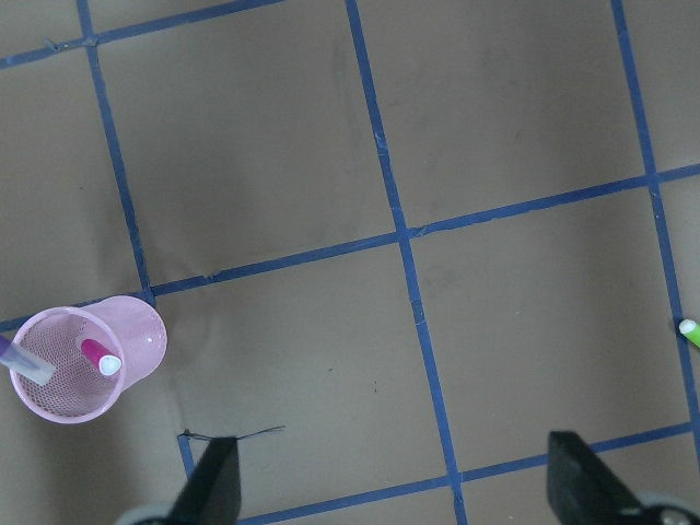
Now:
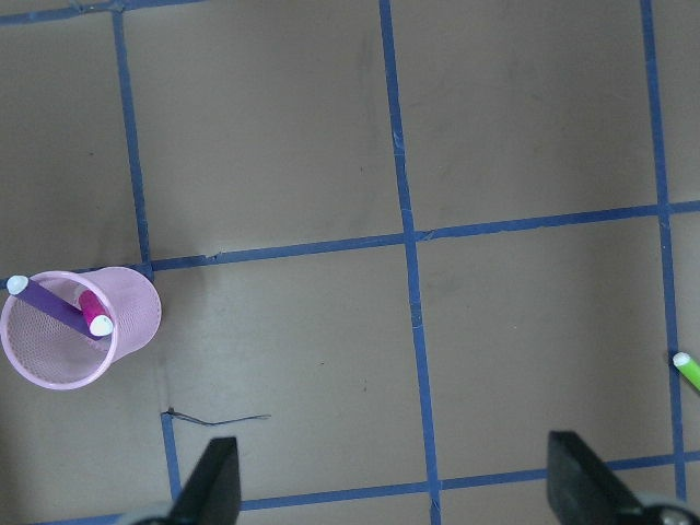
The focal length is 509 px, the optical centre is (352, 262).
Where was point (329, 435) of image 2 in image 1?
[345, 440]
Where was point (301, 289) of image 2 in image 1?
[301, 298]
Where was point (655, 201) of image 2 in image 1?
[643, 172]
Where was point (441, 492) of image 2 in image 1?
[462, 485]
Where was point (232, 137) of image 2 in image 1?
[217, 156]
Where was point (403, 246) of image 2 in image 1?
[397, 245]
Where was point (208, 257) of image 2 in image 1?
[206, 277]
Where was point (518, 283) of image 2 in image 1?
[516, 269]
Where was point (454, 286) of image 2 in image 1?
[452, 278]
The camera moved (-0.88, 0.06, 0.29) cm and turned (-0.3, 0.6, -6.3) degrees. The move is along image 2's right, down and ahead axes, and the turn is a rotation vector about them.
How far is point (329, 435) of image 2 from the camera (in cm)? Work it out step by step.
Same point in image 1: (345, 440)
Lens distortion: small
Without the rotation = (345, 440) rotated by (0.3, -0.6, 6.3) degrees = (320, 435)
Parallax in x = 320 - 329 = -9 px, too small to triangulate
Estimated depth ≈ 48.7 cm
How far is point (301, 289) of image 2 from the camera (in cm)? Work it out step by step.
Same point in image 1: (301, 298)
Lens distortion: small
Without the rotation = (301, 298) rotated by (0.3, -0.6, 6.3) degrees = (292, 289)
Parallax in x = 292 - 301 = -9 px, too small to triangulate
Estimated depth ≈ 47.9 cm
